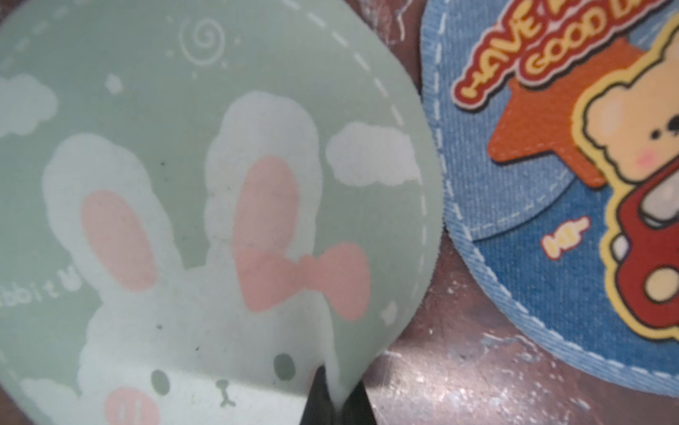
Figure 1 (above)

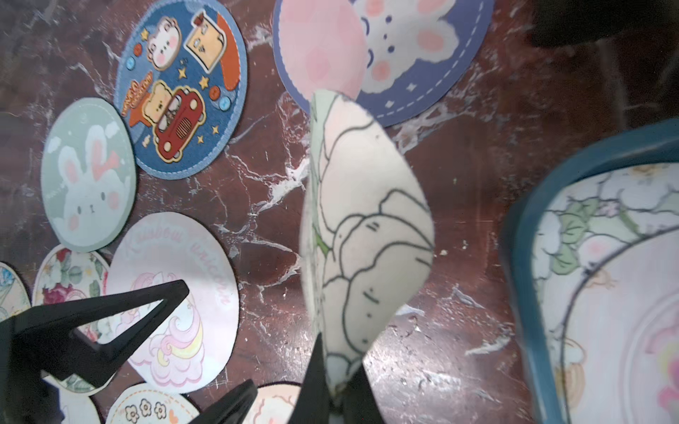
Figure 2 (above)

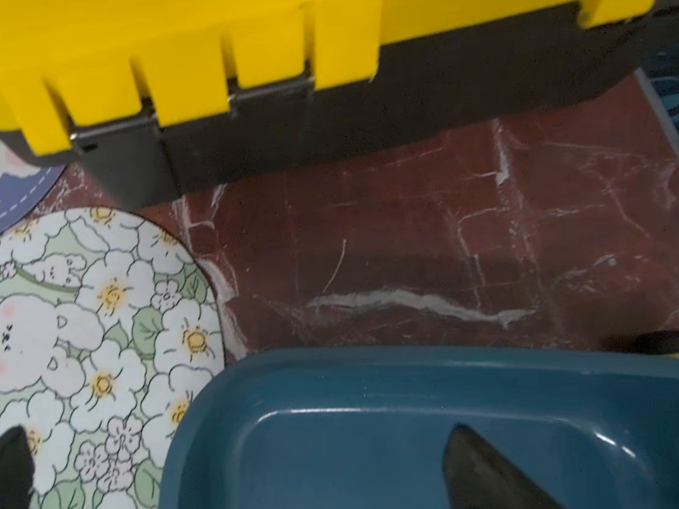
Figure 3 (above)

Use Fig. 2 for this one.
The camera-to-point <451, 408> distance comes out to eighteen centimetres.
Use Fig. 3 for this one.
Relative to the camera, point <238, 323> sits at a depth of twenty-four centimetres.
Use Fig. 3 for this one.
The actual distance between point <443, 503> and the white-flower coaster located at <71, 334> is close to twenty-two centimetres.
